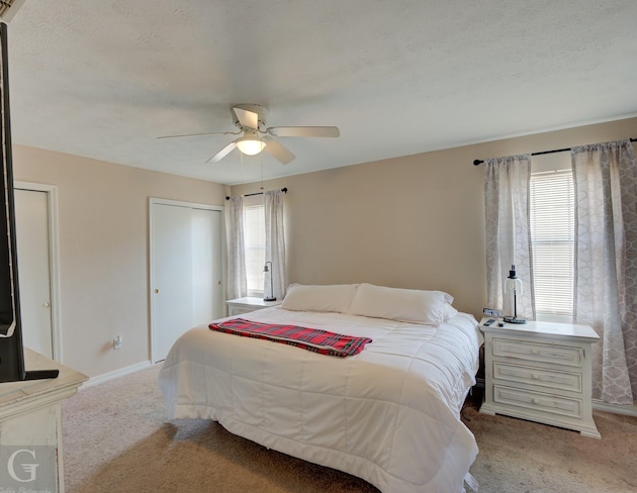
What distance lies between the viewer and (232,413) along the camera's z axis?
2258mm

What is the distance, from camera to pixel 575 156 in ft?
9.32

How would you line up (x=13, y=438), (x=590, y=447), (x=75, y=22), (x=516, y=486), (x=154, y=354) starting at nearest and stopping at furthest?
(x=13, y=438), (x=75, y=22), (x=516, y=486), (x=590, y=447), (x=154, y=354)

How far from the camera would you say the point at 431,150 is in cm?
352

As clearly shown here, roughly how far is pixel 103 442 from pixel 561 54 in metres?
3.93

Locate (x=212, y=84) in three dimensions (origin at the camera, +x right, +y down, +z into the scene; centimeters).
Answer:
(-66, -101, 202)

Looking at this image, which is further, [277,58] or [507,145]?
[507,145]

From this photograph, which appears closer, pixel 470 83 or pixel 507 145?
pixel 470 83

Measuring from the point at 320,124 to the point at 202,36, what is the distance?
1287mm

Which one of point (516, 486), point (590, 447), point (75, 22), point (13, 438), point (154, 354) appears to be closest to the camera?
point (13, 438)

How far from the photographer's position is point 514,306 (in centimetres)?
298

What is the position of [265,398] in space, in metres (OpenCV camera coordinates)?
(-0.35, 0.99, 2.10)

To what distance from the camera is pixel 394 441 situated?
1638 mm

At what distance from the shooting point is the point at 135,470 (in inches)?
82.8

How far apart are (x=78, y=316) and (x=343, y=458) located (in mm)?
3147

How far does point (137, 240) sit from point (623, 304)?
491 centimetres

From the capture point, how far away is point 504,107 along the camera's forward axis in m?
2.49

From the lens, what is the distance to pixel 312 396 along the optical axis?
191cm

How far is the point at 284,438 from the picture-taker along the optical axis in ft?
6.57

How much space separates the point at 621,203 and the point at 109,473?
4.28 meters

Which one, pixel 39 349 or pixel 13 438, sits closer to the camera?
pixel 13 438

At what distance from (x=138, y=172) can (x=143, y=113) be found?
70.5 inches

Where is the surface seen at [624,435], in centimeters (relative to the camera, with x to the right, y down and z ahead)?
(224, 139, 238)
